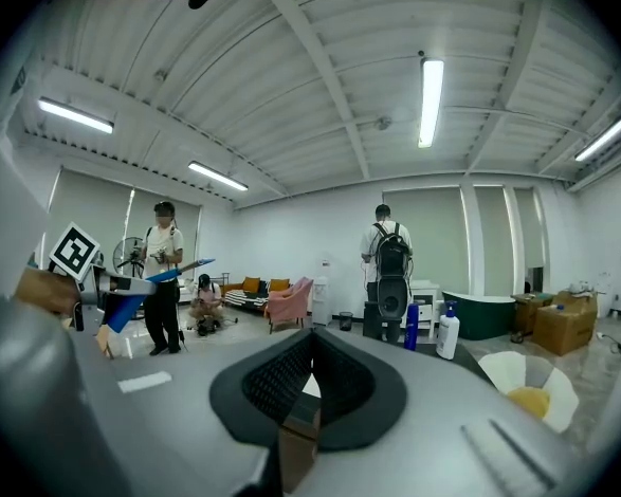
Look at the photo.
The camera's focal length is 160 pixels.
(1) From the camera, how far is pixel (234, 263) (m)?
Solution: Around 4.37 m
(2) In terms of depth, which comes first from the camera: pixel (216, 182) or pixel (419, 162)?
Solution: Pixel (419, 162)
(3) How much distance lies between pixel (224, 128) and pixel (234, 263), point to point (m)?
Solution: Around 3.49 m
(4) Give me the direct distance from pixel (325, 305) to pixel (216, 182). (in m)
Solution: Around 3.53 m
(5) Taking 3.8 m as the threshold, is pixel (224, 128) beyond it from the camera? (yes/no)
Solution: No
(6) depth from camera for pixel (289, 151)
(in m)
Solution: Around 2.38 m
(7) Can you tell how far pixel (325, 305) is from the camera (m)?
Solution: Around 2.72 m
